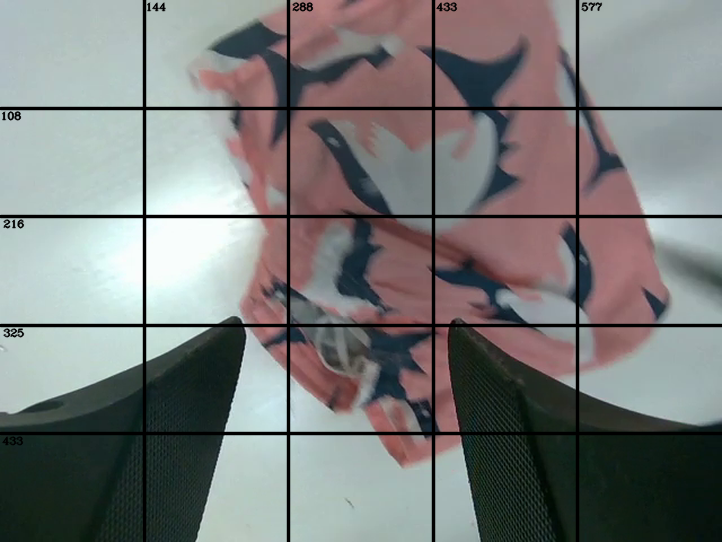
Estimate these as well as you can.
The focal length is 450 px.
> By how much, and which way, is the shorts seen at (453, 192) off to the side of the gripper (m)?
right 0.057 m
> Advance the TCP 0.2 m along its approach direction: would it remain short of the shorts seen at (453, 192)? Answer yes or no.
no
